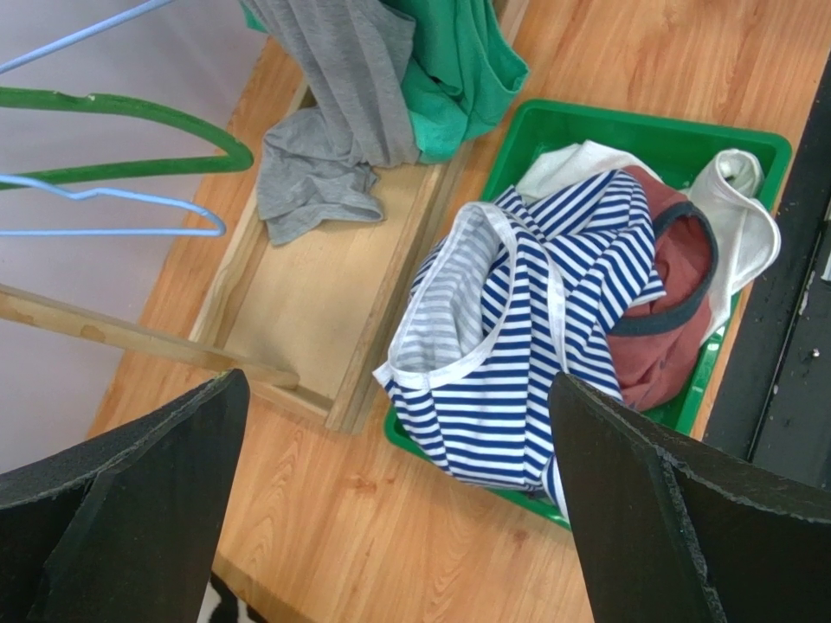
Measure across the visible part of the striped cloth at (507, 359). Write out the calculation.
True size ≈ 26.6 cm
Endpoints: (456, 478), (585, 180)
Apparent size = √((585 − 456)² + (478 − 180)²) = 325 px
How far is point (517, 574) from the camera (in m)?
0.519
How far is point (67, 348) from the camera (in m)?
0.718
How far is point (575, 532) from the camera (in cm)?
12.7
